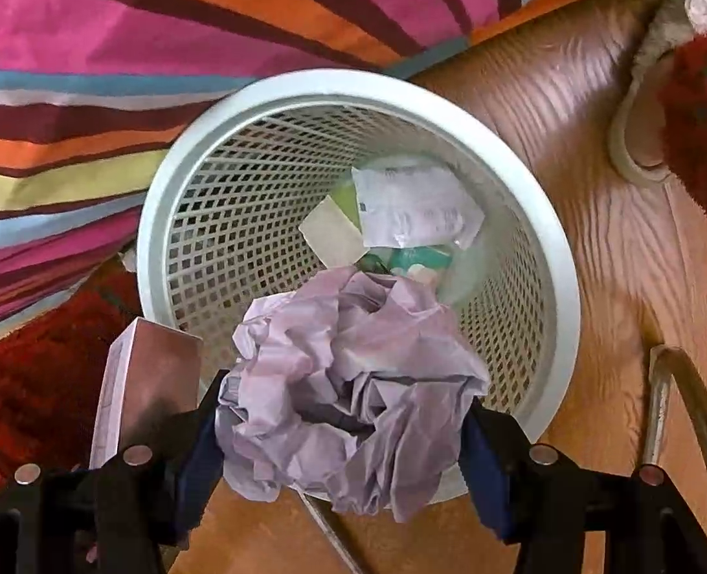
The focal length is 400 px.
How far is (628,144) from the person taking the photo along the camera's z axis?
0.262 meters

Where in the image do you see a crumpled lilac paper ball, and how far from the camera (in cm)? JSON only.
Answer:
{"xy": [348, 387], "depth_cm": 9.4}

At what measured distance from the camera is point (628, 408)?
356mm

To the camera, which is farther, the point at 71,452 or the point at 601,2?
the point at 601,2

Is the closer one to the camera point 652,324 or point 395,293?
point 395,293

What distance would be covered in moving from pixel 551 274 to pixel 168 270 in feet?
0.689

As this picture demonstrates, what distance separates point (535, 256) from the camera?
0.151m

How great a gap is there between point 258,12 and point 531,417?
198 millimetres

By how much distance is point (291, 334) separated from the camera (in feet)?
0.325

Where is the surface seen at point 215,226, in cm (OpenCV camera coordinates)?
(-9.2, -4.0, 25.1)

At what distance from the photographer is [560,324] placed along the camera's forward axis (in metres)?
0.146

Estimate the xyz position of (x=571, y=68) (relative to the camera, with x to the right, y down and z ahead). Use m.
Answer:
(0.197, -0.193, 0.277)

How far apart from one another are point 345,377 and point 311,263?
0.268 m

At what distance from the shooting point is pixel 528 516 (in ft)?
0.208

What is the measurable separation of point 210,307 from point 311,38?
19.1 cm

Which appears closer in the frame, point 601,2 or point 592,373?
point 601,2

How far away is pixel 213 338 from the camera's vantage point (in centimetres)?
26.5

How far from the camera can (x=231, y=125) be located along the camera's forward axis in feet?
0.565
